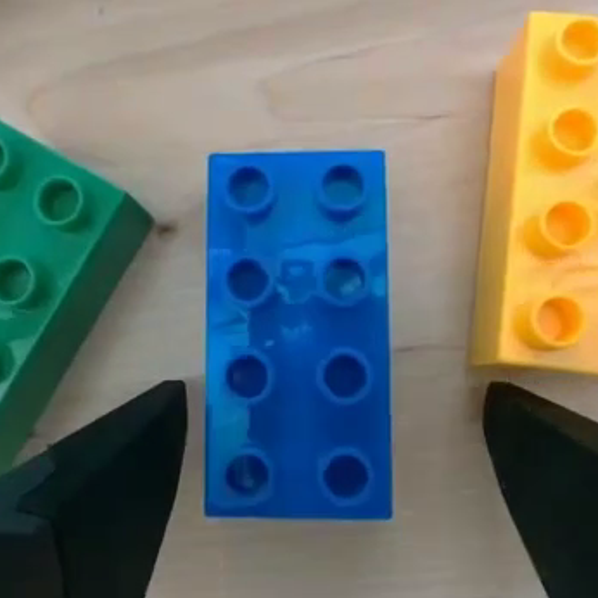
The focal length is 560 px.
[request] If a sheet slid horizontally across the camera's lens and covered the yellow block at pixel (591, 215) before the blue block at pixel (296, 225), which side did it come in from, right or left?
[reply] Right
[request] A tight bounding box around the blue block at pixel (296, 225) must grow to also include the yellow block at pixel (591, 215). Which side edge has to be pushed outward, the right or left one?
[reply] Right
